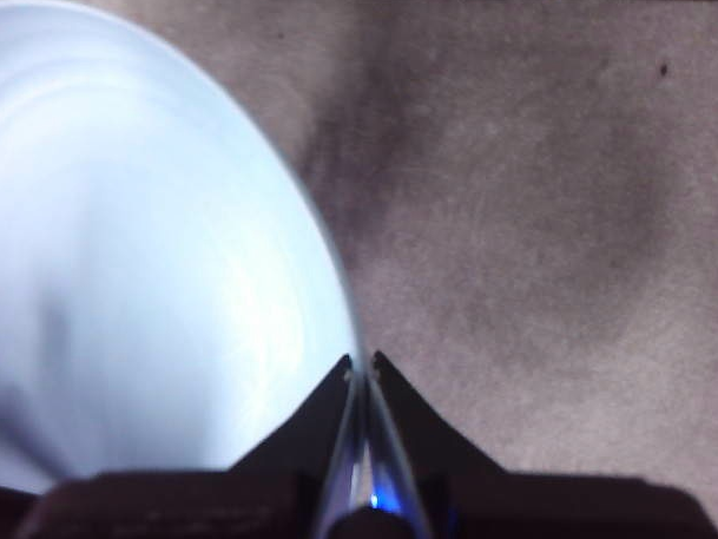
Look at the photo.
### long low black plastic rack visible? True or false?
false

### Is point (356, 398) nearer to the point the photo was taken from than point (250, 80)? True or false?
true

